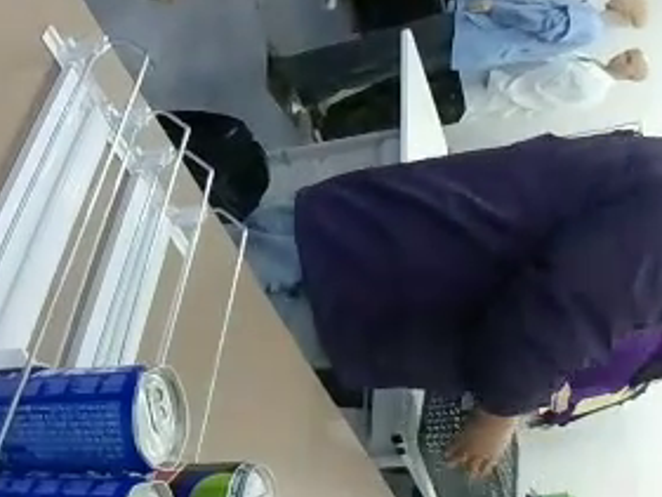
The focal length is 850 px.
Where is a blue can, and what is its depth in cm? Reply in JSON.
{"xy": [118, 420], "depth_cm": 38.0}
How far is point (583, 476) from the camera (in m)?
4.937
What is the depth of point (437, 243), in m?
1.124
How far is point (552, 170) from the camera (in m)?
1.098
